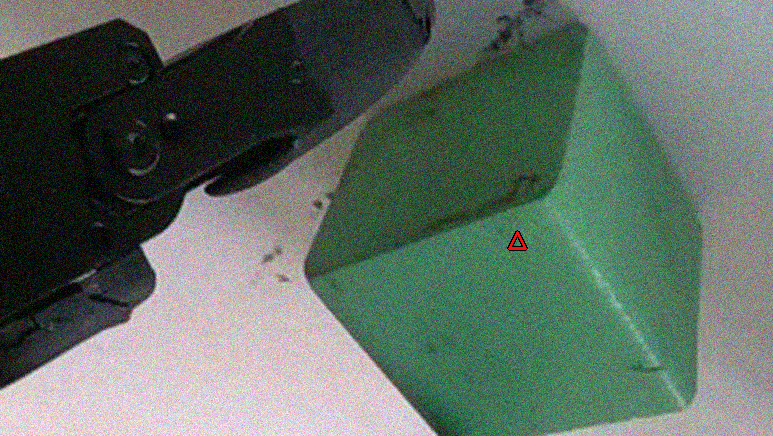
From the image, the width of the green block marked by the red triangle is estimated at 7 cm.
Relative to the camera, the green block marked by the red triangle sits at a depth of 15 cm.
